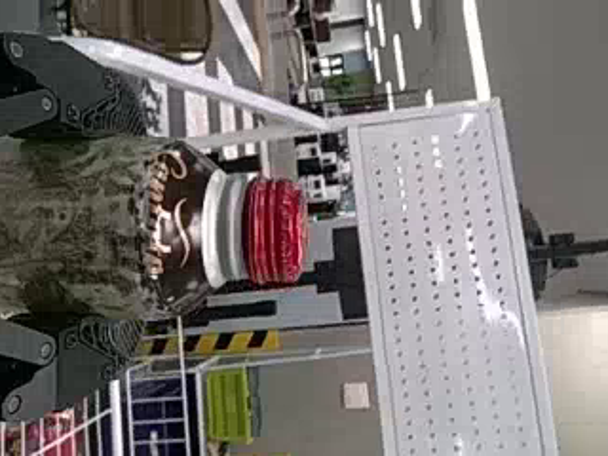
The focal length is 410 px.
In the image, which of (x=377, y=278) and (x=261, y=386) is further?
(x=261, y=386)

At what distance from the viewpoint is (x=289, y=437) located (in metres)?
2.079

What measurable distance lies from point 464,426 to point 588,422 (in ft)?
6.347

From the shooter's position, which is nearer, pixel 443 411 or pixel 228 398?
pixel 443 411

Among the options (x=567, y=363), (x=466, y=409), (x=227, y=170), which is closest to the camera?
(x=466, y=409)

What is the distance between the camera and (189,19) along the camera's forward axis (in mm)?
1756

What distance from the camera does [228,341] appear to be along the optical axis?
214.2 cm

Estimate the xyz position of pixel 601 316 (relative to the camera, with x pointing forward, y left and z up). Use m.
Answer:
(1.952, -1.398, -0.416)

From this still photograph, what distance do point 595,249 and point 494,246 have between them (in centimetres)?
105.2

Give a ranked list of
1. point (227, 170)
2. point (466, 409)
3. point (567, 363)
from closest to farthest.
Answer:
point (466, 409), point (227, 170), point (567, 363)

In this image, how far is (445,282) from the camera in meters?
0.496

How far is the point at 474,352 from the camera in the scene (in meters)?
0.485

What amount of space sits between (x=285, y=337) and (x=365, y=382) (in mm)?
462

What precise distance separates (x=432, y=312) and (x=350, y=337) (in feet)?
5.574

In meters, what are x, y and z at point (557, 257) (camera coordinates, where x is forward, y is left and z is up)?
(1.308, -0.800, -0.093)

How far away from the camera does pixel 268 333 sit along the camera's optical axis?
6.961ft

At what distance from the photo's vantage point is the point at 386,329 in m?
0.498

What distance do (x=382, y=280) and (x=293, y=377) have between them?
1744mm

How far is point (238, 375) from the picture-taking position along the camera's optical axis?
6.087 ft

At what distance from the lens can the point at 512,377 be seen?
478 mm

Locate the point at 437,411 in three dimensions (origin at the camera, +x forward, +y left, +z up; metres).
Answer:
(0.483, -0.156, -0.215)

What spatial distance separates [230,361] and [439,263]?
1754mm

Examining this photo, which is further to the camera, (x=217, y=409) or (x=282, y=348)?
(x=282, y=348)
